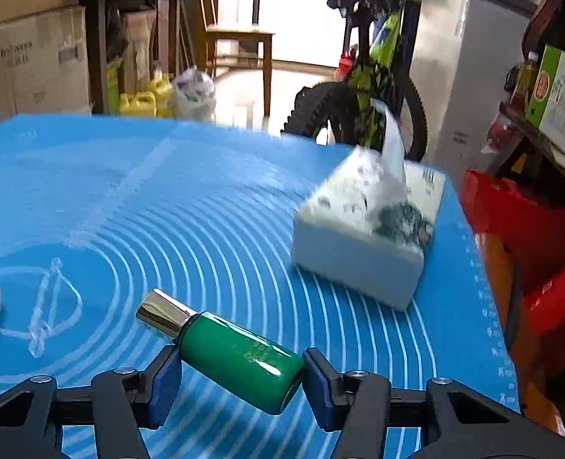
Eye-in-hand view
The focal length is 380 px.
Operator: camera to the metallic silver cap at [165, 313] distance pls
Measure in inches. Round it.
Robot: In camera coordinates, the metallic silver cap at [165, 313] has a depth of 5 inches.
Operator: Next: pixel [491, 166] or pixel [12, 340], which is closer to the camera?
Robot: Between pixel [491, 166] and pixel [12, 340], the one more in the foreground is pixel [12, 340].
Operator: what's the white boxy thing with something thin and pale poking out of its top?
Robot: a tissue box
Operator: Straight-line distance, the metallic silver cap at [165, 313] to the sheet protruding at [367, 237], in inches? Round it.
Robot: The metallic silver cap at [165, 313] and the sheet protruding at [367, 237] are 5 inches apart.
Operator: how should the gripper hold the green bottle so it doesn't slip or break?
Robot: gently but firmly, around its middle
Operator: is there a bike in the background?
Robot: yes, there is
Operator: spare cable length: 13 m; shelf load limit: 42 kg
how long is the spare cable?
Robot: 13 m
Operator: Which is closer: pixel [318, 25], the sheet protruding at [367, 237]?
Robot: Measured from the camera, the closer of pixel [318, 25] and the sheet protruding at [367, 237] is the sheet protruding at [367, 237].
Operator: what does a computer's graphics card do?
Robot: it processes and renders the images that get shown on the screen.
